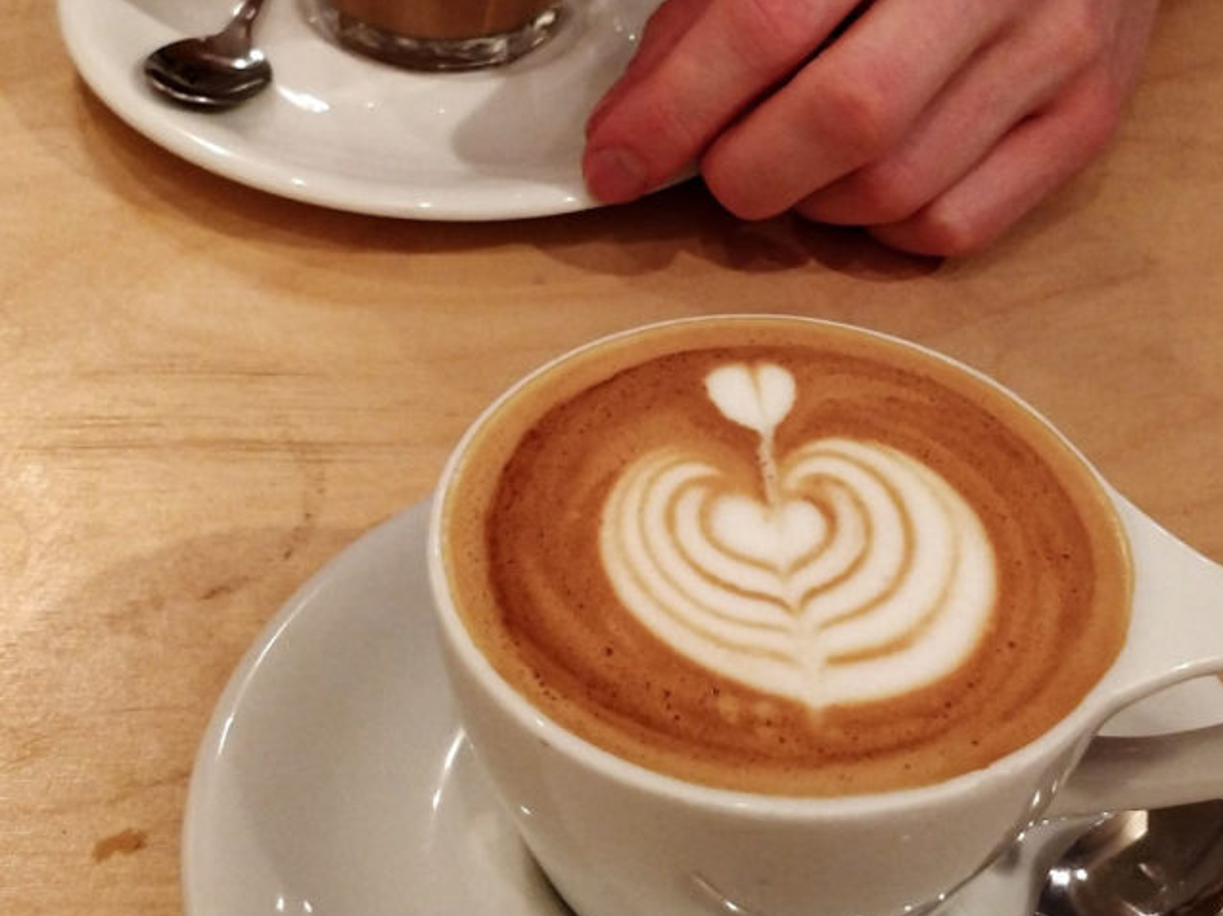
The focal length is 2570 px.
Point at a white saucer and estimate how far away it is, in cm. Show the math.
Pixel: (346, 96)
Opposite edges: (64, 25), (629, 48)
Size in pixels = √((629 − 64)² + (48 − 25)²) = 565 px
True size ≈ 11.5 cm
Distance = focal length × true size / size in pixels = 2570 × 11.5 / 565 = 52.3 cm
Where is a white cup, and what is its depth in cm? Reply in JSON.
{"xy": [899, 840], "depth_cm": 32.3}
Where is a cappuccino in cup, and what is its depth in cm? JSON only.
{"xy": [829, 644], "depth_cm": 34.0}
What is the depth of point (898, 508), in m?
0.358
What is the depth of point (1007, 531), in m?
0.355
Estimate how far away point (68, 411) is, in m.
0.433
